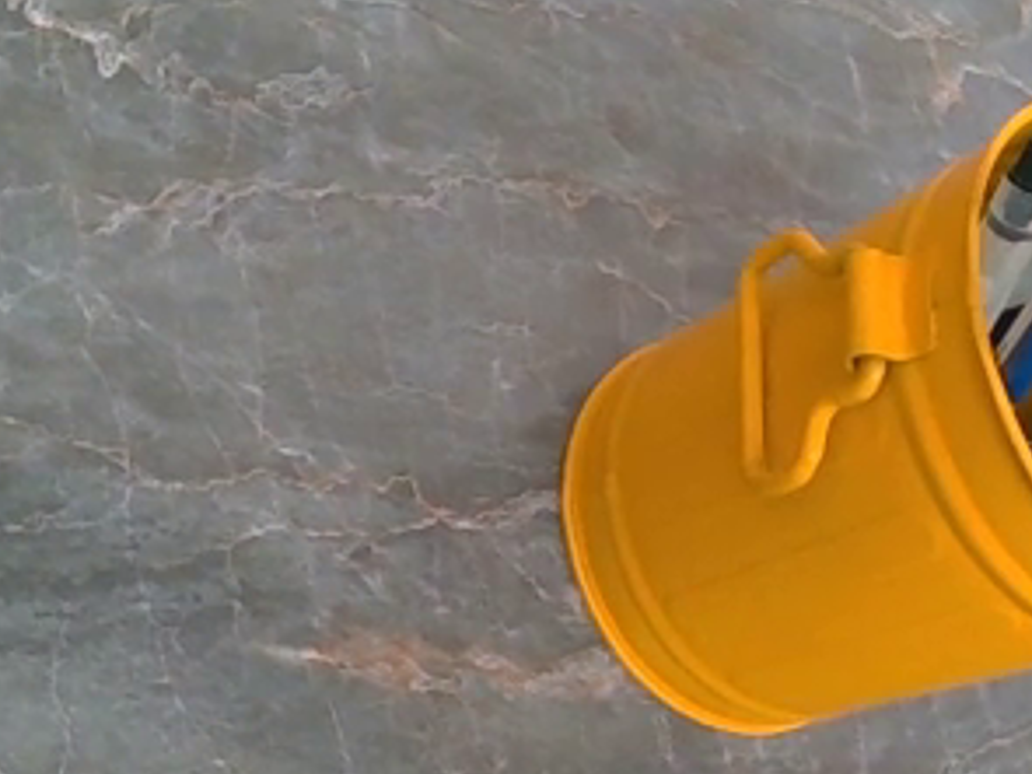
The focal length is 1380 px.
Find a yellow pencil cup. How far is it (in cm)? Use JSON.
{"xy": [820, 530], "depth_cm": 23.0}
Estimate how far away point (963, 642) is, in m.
0.233
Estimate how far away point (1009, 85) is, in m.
0.429
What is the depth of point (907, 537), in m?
0.219
